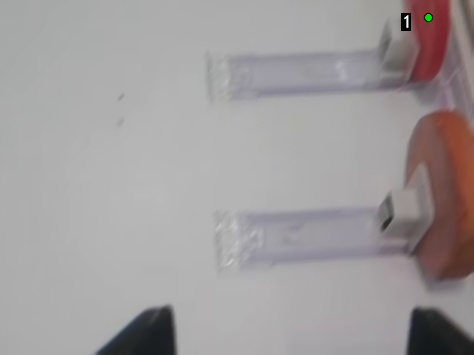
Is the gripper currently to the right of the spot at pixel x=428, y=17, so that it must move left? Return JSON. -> {"answer": false}
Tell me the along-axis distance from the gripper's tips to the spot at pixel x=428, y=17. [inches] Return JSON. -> {"answer_in": 10.6}
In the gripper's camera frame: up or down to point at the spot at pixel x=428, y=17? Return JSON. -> {"answer": "up"}
